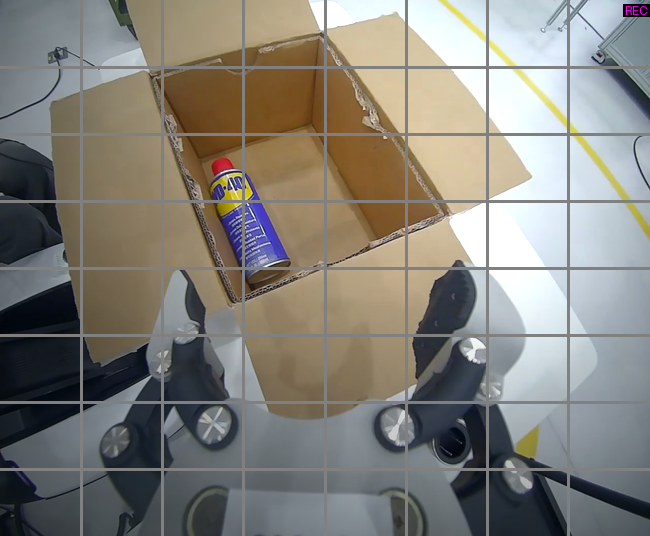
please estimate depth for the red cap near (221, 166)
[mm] around 359 mm
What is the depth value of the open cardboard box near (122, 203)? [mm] around 219 mm
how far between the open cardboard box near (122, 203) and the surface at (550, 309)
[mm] around 633 mm
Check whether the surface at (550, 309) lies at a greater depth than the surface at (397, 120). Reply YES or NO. YES
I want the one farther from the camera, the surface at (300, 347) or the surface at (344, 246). the surface at (344, 246)
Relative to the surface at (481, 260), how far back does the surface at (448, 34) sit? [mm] around 1228 mm
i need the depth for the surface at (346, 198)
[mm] around 418 mm
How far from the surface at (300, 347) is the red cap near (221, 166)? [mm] around 295 mm
